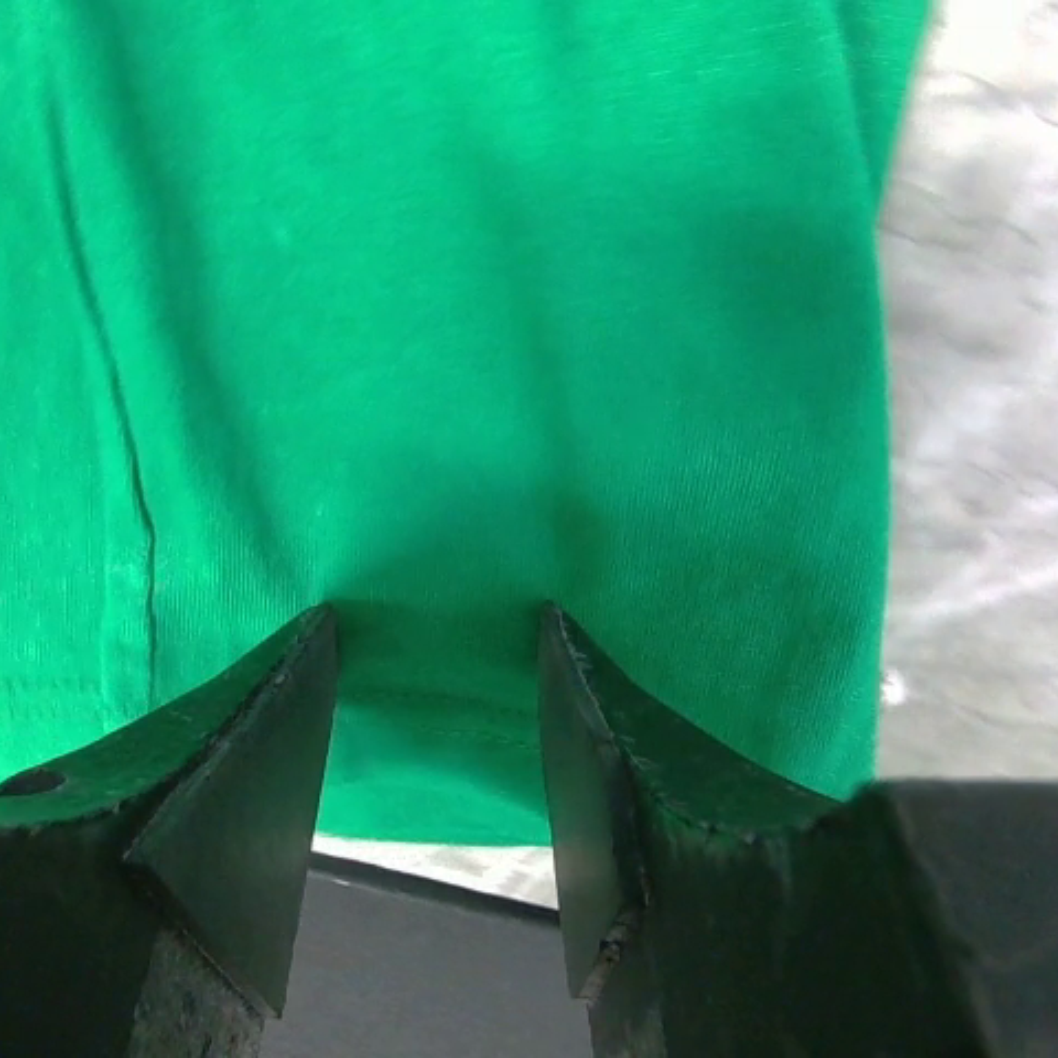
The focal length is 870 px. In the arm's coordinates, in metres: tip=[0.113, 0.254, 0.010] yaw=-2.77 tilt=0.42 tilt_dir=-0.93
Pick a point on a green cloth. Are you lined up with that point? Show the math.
Green cloth: pixel (175, 325)
Spot straight below the gripper: (434, 630)
Error right in the picture ~ -0.040 m
Error up in the picture ~ 0.052 m
Picture right, in the arm's axes = (cos(yaw), sin(yaw)) = (cos(-2.77), sin(-2.77)) = (-0.932, -0.363)
Picture up, in the arm's axes = (-sin(yaw), cos(yaw)) = (0.363, -0.932)
Move = error right * picture right + error up * picture up = -0.040 * (-0.932, -0.363) + 0.052 * (0.363, -0.932) = (0.056, -0.034) m
Target = tip + move = (0.113, 0.254) + (0.056, -0.034) = (0.169, 0.220) m
Length of the move = sqrt(0.056**2 + (-0.034)**2) = 0.066 m
Lined up (within 0.02 m)? 0.066 >= 0.02, so no
